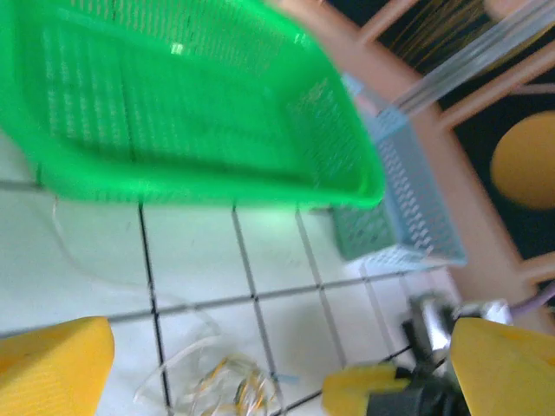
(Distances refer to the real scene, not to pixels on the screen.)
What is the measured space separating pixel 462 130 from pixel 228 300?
662 mm

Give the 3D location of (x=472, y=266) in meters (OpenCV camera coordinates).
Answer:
(0.402, 0.116, 0.698)

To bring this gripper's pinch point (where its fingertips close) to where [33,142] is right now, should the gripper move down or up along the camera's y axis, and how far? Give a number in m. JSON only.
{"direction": "up", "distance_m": 0.066}

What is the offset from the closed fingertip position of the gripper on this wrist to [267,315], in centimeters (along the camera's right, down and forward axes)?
(-0.9, 6.7, 23.5)

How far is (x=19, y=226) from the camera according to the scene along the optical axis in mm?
225

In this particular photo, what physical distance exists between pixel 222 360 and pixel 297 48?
0.39 m

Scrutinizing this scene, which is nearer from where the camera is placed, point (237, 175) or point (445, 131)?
point (237, 175)

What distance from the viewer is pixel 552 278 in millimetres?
607

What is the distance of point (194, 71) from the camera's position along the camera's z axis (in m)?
0.41

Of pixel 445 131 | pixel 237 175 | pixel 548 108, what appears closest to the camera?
pixel 237 175

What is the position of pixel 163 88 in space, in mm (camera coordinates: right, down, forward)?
(-120, -129, 364)

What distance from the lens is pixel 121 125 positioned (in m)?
0.31

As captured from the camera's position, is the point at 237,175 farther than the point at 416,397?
Yes

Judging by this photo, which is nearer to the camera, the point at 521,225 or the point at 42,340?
the point at 42,340

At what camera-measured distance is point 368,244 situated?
0.42m

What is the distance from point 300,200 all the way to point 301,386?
6.93 inches

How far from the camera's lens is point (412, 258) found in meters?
0.45

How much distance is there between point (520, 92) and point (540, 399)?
778 millimetres

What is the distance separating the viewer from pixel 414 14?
1.915 ft

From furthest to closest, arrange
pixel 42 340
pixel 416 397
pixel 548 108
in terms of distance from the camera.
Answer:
pixel 548 108, pixel 416 397, pixel 42 340

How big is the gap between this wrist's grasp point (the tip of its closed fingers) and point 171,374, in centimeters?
19.2

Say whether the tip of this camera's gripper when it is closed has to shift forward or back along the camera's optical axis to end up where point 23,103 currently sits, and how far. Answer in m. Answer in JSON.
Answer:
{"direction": "forward", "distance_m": 0.073}

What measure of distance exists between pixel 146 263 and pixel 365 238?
0.26 metres

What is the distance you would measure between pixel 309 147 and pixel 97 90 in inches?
10.14

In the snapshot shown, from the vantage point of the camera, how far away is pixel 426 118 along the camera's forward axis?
787 mm

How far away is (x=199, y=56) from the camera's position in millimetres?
411

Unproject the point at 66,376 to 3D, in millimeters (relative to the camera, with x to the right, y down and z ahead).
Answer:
(-46, 37, 75)
